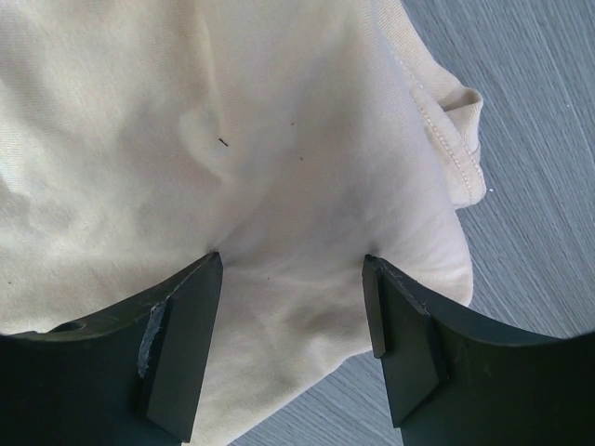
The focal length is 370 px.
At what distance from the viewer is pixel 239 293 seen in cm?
15.1

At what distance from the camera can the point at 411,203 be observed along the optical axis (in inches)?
5.33

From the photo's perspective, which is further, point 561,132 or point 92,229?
point 561,132

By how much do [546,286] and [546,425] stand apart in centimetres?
23.7

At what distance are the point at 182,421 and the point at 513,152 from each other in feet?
0.678

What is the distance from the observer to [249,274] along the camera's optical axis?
14.9 cm

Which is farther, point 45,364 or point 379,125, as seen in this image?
point 379,125

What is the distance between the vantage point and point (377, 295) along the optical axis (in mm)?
131

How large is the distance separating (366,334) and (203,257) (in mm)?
78

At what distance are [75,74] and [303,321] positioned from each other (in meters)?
0.118

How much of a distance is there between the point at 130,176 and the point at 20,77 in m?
0.038

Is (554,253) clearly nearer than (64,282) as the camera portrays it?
No

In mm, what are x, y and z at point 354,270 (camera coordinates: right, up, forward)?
(23, -20, 149)

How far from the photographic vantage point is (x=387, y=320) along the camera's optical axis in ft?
0.388

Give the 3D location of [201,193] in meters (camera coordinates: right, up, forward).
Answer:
(-0.035, 0.010, 0.130)

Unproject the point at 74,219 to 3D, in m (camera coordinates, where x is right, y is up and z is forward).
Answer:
(-0.072, 0.001, 0.117)

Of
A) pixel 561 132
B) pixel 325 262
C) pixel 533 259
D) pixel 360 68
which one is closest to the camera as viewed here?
pixel 360 68

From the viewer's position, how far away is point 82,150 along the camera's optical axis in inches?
4.24

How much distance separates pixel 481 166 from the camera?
0.652ft

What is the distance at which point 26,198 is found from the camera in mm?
107

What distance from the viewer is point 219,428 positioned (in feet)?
0.487

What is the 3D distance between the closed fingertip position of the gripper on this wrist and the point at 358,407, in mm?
129

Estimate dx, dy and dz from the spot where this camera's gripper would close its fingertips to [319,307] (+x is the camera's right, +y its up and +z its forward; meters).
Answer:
(0.011, -0.018, 0.006)

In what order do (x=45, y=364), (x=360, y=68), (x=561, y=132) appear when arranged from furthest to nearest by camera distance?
(x=561, y=132) > (x=360, y=68) > (x=45, y=364)

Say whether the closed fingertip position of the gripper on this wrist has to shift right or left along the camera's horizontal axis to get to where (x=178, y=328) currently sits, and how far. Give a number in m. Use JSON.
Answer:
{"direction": "left", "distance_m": 0.030}

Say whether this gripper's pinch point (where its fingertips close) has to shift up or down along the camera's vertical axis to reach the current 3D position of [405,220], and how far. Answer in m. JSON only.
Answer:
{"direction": "up", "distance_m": 0.019}

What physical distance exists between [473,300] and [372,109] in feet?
0.534
